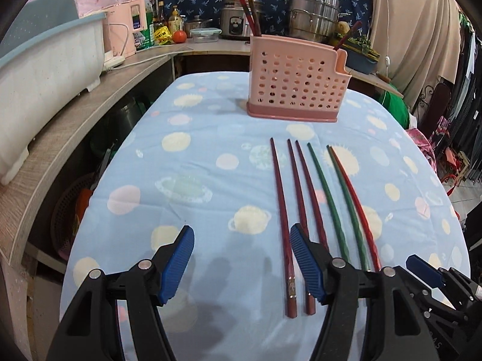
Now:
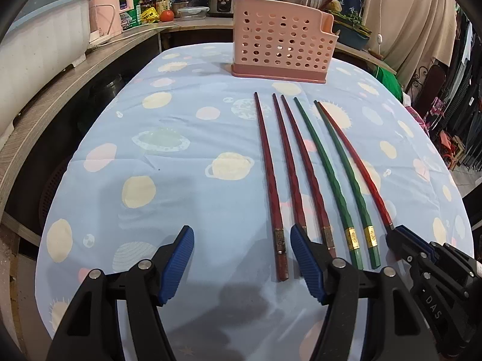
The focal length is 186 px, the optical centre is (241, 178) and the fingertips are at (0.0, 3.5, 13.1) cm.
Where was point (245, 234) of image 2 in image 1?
[262, 281]
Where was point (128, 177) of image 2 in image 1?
[155, 226]
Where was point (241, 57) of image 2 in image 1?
[257, 98]
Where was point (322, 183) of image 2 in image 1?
[329, 234]
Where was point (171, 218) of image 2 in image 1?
[197, 264]
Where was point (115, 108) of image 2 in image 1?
[133, 145]
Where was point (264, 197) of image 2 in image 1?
[279, 251]
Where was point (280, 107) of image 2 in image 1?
[294, 154]
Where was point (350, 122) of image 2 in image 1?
[358, 167]
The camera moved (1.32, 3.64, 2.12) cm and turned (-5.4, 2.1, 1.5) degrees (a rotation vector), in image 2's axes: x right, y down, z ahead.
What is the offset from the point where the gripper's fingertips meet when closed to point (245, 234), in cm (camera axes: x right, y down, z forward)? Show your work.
Match in image 1: (262, 281)
Lens distortion: too large to triangulate
Depth ≈ 13.5 cm
Right of the camera ≈ 0.4 cm
Down from the camera ≈ 4.2 cm
Offset = (right, down, depth) - fingertips = (0.4, 4.2, 13.5) - (0.0, 3.5, 13.1) = (0.4, 0.7, 0.4) cm
Between the fingers? yes
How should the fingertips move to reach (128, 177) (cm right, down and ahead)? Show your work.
Match in image 1: (155, 226)
Lens distortion: too large to triangulate
Depth ≈ 15.6 cm
Right of the camera ≈ -10.9 cm
Down from the camera ≈ -0.1 cm
Offset = (right, down, depth) - fingertips = (-10.9, -0.1, 15.6) - (0.0, 3.5, 13.1) = (-10.9, -3.6, 2.5) cm
Between the fingers? no
